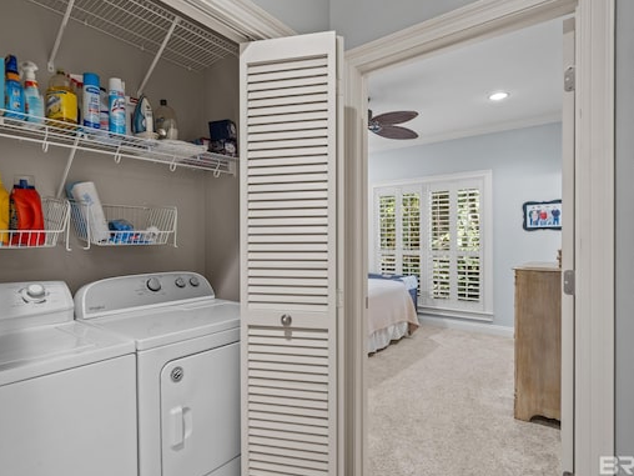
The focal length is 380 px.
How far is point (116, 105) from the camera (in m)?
1.60
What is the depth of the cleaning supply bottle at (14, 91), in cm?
135.2
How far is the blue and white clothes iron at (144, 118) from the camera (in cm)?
171.4
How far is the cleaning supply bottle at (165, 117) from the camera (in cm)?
183.4
